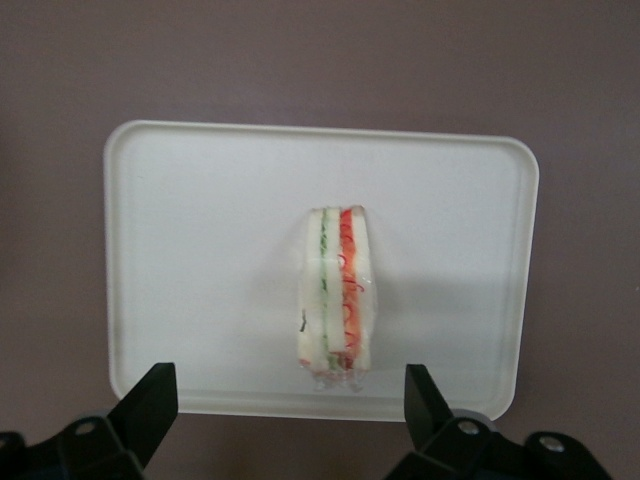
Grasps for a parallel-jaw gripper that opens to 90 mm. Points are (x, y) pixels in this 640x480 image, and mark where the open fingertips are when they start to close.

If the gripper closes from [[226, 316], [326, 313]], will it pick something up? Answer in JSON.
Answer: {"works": false, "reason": "finger_hits_object"}

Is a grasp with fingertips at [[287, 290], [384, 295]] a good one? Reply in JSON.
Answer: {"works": true}

